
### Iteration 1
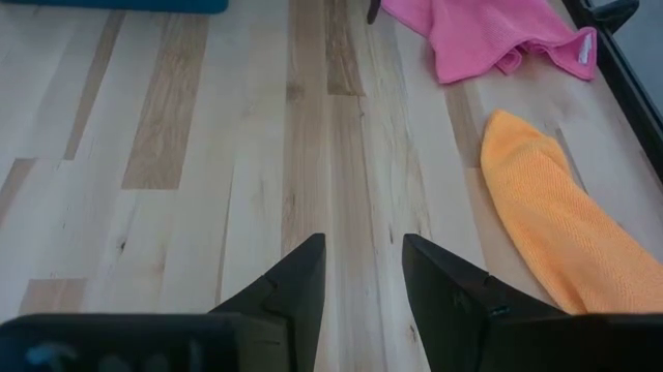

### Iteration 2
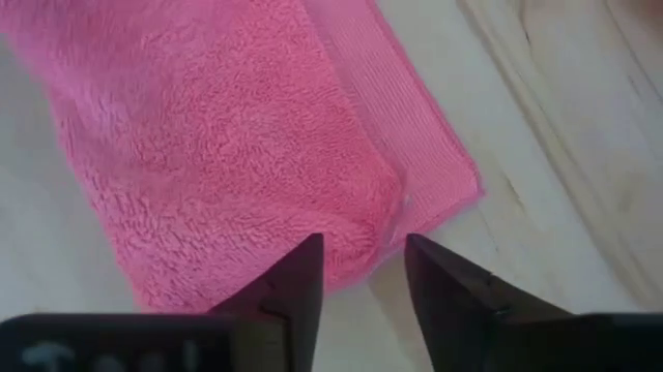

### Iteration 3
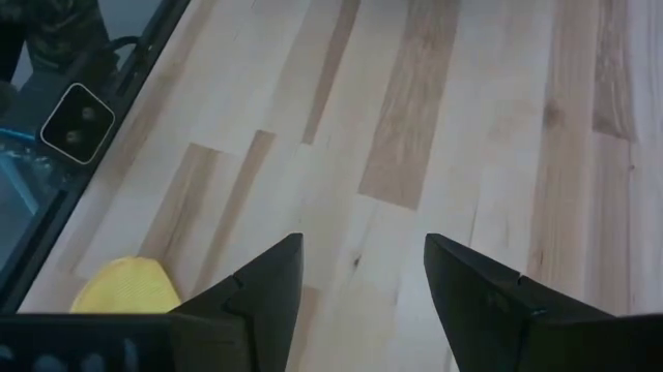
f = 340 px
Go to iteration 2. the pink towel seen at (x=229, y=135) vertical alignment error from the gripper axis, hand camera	2 cm up

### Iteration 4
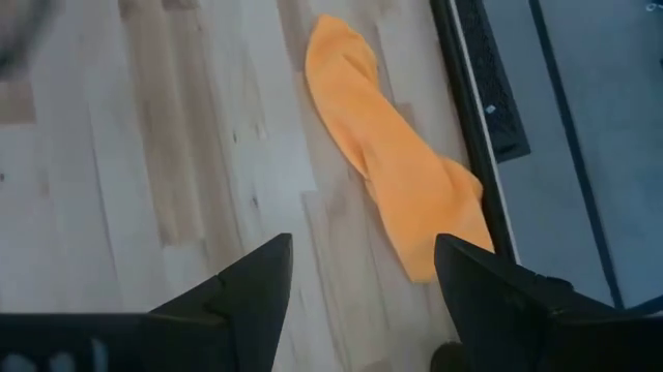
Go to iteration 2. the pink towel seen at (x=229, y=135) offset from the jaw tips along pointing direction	7 cm
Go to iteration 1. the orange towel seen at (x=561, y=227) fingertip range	24 cm
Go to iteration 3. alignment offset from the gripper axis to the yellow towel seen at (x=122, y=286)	14 cm left, then 8 cm down
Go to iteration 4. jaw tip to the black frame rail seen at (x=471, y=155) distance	41 cm
